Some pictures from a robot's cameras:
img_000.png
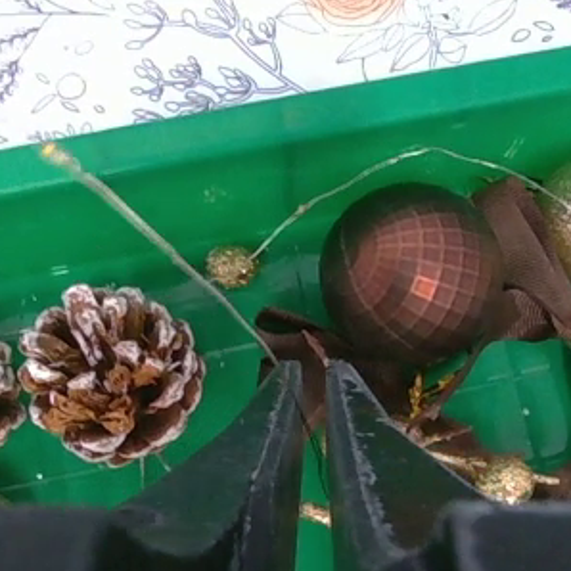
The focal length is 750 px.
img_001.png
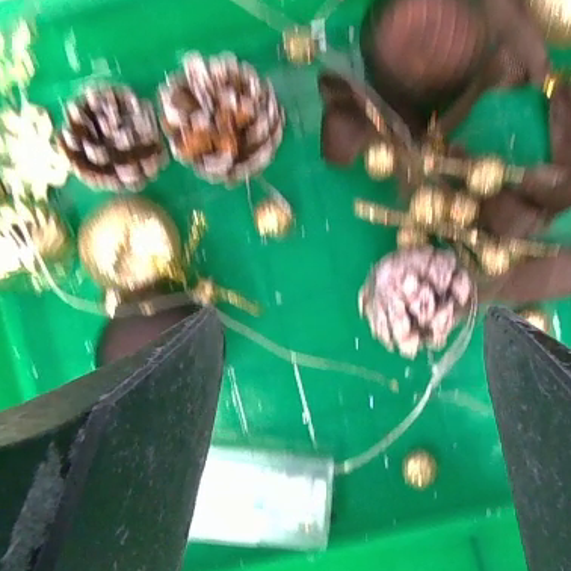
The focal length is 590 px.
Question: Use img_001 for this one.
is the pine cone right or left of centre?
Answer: Right

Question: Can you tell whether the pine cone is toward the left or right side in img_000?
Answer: Left

